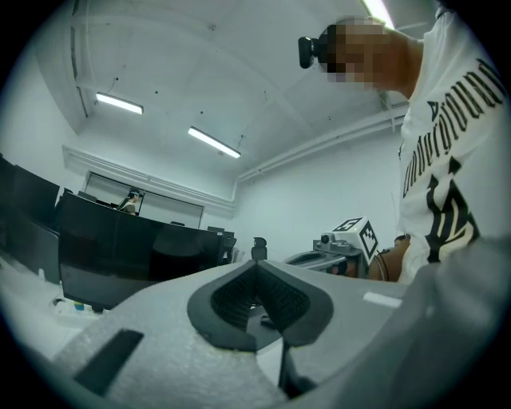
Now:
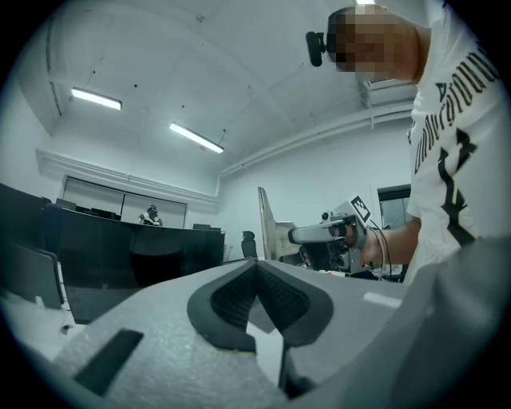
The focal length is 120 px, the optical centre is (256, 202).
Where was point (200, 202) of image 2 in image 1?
[216, 206]
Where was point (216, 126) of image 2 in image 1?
[234, 132]
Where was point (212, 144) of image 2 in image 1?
[229, 149]
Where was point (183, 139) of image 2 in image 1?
[201, 143]
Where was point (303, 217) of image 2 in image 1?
[316, 227]
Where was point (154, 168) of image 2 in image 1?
[174, 170]
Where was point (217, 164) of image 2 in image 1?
[234, 169]
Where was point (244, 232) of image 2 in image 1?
[256, 238]
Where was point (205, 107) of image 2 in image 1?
[222, 113]
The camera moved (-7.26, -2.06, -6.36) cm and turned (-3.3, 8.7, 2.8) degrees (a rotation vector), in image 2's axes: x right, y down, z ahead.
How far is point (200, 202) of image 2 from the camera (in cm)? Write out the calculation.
Match in image 1: (216, 206)
Lens distortion: small
With the camera's turn undone = (216, 206) rotated by (3.3, -8.7, -2.8) degrees = (195, 202)
Parallax in x = 195 − 200 = -5 px, too small to triangulate
Estimated depth ≈ 364.0 cm
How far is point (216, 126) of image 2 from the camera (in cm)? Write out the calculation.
Match in image 1: (234, 132)
Lens distortion: too large to triangulate
Estimated depth ≈ 245.3 cm
